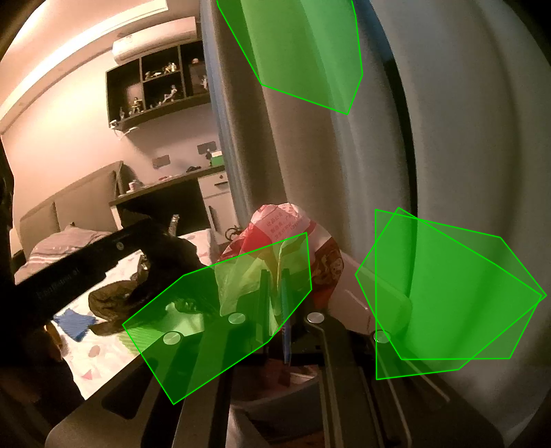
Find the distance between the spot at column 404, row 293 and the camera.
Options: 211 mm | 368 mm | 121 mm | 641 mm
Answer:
211 mm
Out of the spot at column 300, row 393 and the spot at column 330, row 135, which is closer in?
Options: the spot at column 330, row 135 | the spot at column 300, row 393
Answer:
the spot at column 300, row 393
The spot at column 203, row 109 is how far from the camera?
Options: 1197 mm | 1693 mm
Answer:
1693 mm
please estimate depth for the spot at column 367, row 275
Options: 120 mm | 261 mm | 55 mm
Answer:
261 mm
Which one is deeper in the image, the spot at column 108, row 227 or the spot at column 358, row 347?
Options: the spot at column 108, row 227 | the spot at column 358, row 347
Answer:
the spot at column 108, row 227
